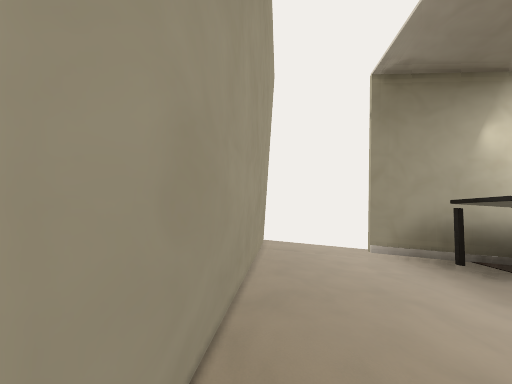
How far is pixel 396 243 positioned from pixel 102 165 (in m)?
3.242

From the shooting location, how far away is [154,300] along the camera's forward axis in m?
0.321

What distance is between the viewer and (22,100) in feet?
0.476

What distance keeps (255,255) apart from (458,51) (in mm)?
3609

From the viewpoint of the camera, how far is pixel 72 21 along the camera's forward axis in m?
0.175

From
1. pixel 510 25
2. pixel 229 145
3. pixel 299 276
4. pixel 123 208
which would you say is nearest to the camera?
pixel 123 208

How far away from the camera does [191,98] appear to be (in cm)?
40.5

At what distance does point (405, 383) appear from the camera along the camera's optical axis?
1.735 feet

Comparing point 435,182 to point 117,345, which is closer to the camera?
point 117,345

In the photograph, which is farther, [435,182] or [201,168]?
[435,182]

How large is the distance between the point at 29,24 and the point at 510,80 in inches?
185.79

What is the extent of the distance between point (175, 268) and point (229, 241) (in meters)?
0.428

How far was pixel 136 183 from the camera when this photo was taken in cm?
26.5

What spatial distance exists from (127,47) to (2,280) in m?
0.272

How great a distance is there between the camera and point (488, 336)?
0.787 meters

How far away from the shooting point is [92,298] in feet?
0.691

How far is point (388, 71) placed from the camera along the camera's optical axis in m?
2.771

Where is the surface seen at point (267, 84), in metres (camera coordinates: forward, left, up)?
(2.005, -0.125, 1.168)

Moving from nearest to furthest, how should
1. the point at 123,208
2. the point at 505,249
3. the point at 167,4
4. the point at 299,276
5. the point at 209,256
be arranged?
1. the point at 123,208
2. the point at 167,4
3. the point at 209,256
4. the point at 299,276
5. the point at 505,249

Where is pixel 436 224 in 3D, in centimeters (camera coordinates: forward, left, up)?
(251.6, -246.2, -44.3)

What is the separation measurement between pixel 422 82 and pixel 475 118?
2.849ft

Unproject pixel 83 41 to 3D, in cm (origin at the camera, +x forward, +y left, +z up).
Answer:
(18.5, 17.3, 15.1)

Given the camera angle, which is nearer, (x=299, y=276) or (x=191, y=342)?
(x=191, y=342)
